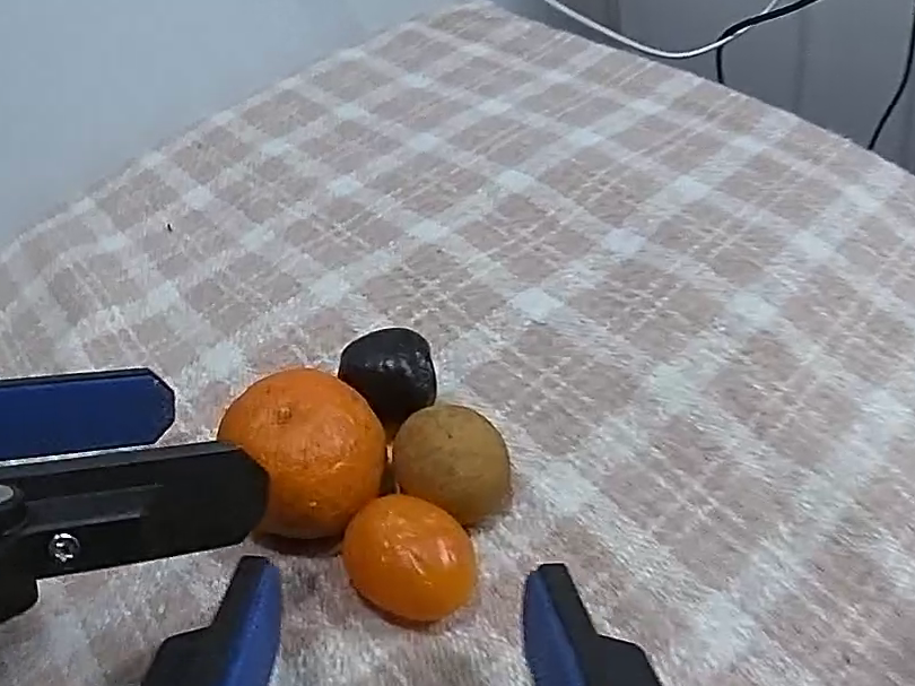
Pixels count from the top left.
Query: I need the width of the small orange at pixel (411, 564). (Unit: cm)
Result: 2.8 centimeters
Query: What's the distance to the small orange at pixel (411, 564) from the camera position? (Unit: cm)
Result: 13.4 centimeters
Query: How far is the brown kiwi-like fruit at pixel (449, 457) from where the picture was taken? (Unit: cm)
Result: 14.7 centimeters
